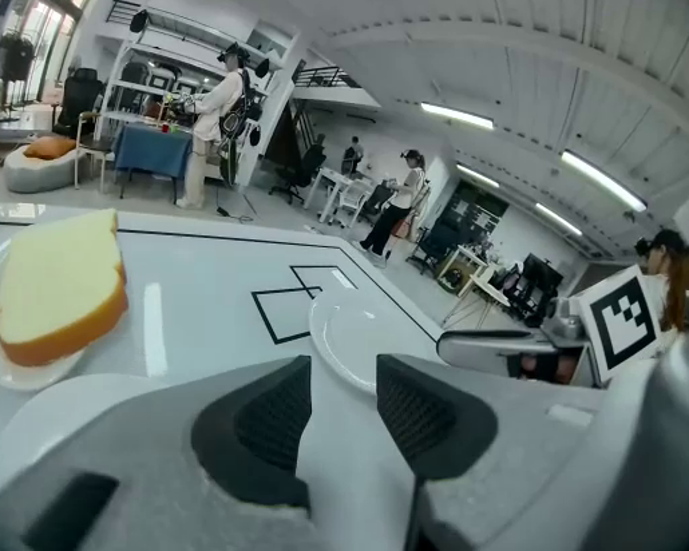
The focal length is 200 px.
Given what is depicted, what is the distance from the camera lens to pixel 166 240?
7.50 inches

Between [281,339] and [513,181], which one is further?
[513,181]

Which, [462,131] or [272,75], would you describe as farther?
[462,131]

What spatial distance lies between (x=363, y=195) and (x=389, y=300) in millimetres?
3218

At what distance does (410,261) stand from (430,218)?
263.9 cm

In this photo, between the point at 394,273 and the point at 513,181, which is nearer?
the point at 394,273

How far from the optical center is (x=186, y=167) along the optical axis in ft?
4.456

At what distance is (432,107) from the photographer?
231.8 centimetres

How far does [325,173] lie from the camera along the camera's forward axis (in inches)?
115.34

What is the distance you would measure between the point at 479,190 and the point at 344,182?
4.459 metres

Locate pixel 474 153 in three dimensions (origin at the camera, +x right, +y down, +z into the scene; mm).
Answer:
(3114, -2847, 3777)

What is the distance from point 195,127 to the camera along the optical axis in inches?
45.56

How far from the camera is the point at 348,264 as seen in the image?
37.8 centimetres

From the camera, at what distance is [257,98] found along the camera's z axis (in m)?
2.088

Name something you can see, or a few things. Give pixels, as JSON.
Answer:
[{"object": "bread", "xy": [55, 284]}]

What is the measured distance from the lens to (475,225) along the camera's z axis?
5044 mm

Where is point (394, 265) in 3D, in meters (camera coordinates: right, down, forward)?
(0.795, -0.157, 3.174)

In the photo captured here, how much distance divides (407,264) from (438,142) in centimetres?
322.2
